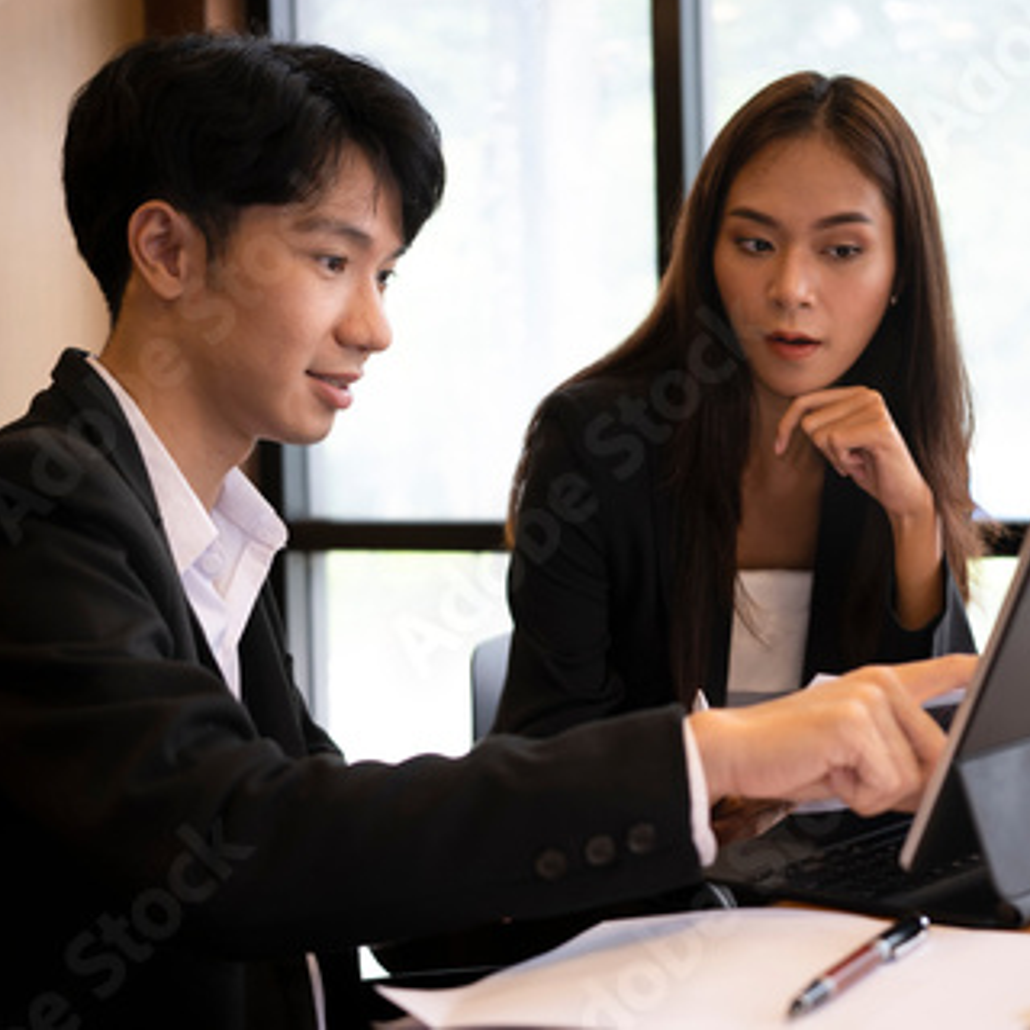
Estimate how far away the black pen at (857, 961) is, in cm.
96.7
